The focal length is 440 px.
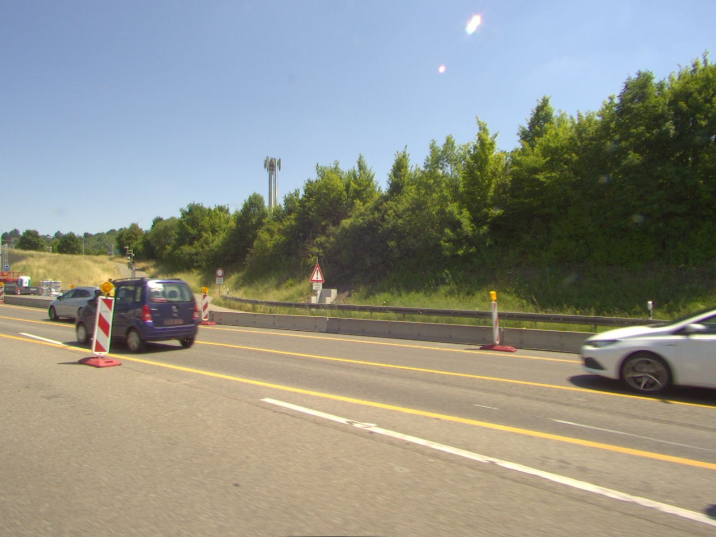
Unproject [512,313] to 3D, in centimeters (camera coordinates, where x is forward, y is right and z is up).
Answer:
(1758, 603, -172)

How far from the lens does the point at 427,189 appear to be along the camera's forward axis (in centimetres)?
2738

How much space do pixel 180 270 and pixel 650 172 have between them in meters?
65.6

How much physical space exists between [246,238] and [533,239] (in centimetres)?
4122

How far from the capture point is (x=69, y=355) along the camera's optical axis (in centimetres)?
864

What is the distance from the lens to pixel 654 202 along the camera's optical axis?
67.2ft

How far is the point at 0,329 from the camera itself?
1358cm

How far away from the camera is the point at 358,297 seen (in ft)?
87.6

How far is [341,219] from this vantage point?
38.0 meters

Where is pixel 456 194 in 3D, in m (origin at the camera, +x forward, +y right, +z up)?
(27.21, 5.95, 4.28)

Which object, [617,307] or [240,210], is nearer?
[617,307]

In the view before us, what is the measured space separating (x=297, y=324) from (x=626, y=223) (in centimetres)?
1591

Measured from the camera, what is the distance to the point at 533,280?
22771 millimetres

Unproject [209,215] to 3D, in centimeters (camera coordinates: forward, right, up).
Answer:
(7558, -2599, 889)

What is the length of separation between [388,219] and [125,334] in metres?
22.0

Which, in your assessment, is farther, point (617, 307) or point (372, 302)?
point (372, 302)

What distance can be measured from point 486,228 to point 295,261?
20793 millimetres

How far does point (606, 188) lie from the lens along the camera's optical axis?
21.5 metres

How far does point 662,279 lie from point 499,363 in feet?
45.3

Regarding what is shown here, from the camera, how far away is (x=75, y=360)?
8199mm

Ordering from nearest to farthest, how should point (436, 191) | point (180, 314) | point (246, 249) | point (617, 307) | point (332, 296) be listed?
point (180, 314), point (617, 307), point (436, 191), point (332, 296), point (246, 249)

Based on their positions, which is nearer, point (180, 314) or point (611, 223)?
point (180, 314)

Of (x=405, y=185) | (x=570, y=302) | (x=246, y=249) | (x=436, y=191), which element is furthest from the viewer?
(x=246, y=249)
